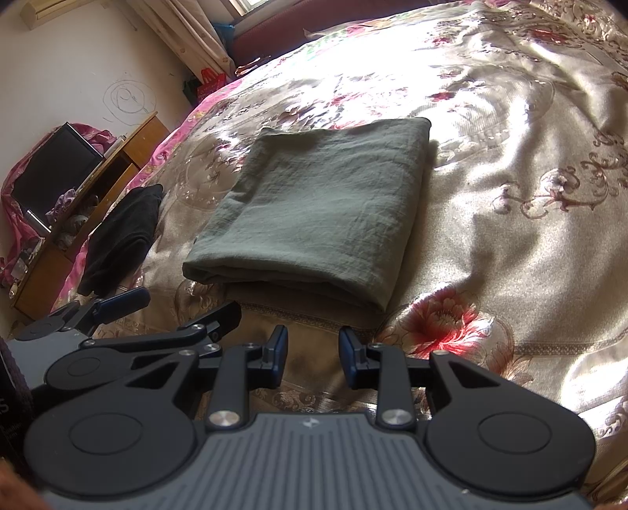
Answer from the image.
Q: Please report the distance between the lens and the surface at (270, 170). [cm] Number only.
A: 29.3
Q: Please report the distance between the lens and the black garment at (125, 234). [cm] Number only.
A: 48.1
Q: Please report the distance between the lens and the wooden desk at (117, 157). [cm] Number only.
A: 132.1
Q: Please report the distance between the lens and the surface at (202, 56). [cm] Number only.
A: 189.0
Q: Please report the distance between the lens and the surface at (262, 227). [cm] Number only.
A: 23.4
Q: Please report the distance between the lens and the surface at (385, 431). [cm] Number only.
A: 5.3
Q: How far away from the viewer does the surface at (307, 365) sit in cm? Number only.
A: 17.8
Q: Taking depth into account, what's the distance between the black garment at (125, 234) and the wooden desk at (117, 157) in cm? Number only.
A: 124.2
